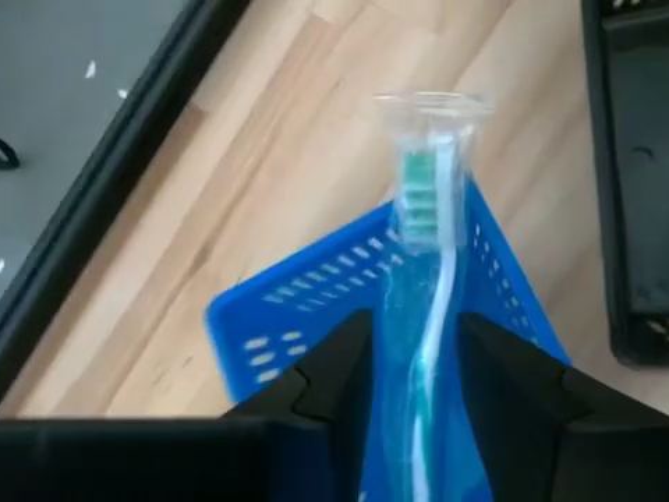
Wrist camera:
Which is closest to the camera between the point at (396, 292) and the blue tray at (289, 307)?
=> The point at (396, 292).
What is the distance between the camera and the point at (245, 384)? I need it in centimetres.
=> 17.6 cm.
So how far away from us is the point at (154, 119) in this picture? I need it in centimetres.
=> 26.6 cm.
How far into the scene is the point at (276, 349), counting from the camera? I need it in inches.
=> 7.9 in.
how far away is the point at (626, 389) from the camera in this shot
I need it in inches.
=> 6.7 in.
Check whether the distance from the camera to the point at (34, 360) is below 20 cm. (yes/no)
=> No.
